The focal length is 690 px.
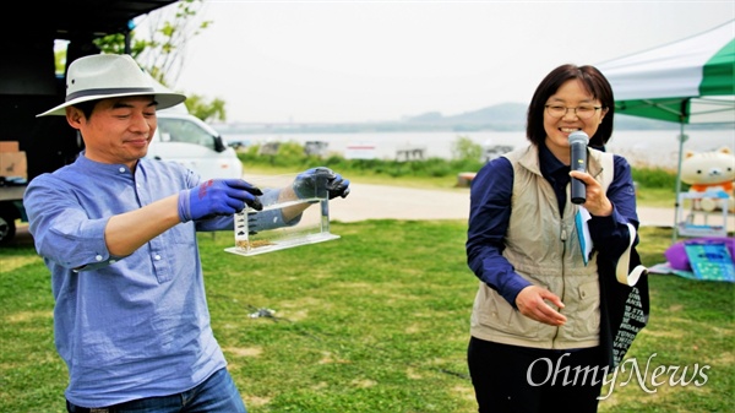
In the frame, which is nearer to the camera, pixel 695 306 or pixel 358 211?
pixel 695 306

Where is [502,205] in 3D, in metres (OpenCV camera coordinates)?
(0.42, 0.00, 2.14)

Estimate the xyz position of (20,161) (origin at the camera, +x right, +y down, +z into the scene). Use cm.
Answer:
(-435, -57, 871)

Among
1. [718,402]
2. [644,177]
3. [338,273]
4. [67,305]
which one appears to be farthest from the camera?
[644,177]

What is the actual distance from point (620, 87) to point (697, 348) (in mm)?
3149

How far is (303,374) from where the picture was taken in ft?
13.8

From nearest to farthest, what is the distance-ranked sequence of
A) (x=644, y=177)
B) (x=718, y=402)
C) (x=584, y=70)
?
1. (x=584, y=70)
2. (x=718, y=402)
3. (x=644, y=177)

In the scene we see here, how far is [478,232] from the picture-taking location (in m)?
2.18

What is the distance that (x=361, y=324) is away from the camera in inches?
207

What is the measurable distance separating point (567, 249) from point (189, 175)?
1174mm

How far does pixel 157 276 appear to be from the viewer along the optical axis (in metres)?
1.85

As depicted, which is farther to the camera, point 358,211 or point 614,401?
point 358,211

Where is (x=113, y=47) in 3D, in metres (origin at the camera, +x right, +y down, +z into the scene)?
(-3.92, -2.46, 10.72)

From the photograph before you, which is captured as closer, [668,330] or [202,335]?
[202,335]

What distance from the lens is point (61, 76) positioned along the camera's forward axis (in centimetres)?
954

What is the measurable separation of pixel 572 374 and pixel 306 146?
25100 mm

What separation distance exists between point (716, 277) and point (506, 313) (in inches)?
218

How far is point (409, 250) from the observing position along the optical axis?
839cm

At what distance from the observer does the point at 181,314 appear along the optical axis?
189 cm

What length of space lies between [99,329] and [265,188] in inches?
26.5

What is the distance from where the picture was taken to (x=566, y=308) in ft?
6.98

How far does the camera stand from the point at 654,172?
54.6 feet

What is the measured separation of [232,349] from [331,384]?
36.2 inches
